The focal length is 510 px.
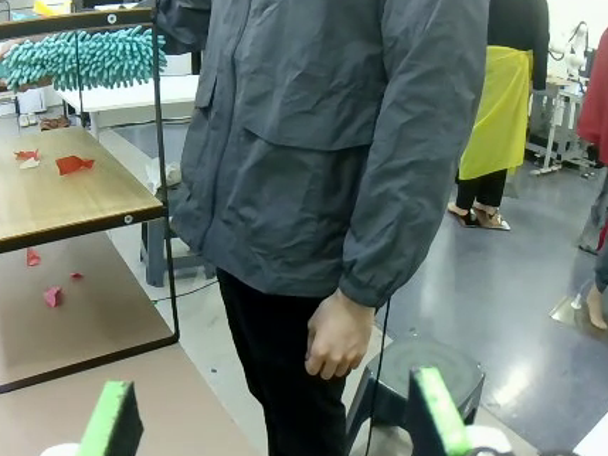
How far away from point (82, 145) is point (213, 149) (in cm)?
18.3

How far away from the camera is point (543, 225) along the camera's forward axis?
3121mm

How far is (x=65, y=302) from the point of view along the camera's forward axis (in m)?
0.588

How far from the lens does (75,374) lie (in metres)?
0.470

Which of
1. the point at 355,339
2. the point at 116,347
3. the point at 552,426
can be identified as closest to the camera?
the point at 116,347

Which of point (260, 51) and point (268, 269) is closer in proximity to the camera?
point (260, 51)

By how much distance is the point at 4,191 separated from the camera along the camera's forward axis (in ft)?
1.590

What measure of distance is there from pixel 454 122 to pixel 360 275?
193mm

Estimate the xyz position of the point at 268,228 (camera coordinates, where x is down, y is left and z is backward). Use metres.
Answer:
(0.001, 0.045, -0.650)

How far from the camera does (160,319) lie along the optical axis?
1.879 ft

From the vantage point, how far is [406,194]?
52.7cm

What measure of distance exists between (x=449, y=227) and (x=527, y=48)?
116.2 cm

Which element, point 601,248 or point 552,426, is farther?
point 601,248

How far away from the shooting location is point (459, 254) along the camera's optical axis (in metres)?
2.713

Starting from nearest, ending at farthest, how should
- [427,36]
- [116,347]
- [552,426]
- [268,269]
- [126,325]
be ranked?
[427,36], [116,347], [126,325], [268,269], [552,426]

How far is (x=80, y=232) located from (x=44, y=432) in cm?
18.8

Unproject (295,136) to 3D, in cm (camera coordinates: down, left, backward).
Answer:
(-10.7, 0.9, -59.4)

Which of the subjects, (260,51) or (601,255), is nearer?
(260,51)

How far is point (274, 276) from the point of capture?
26.42 inches

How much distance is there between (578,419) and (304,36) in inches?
64.76

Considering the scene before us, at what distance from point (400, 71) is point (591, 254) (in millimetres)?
2801

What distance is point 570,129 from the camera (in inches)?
181.30

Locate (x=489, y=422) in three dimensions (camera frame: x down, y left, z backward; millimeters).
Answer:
(645, -637, -1559)
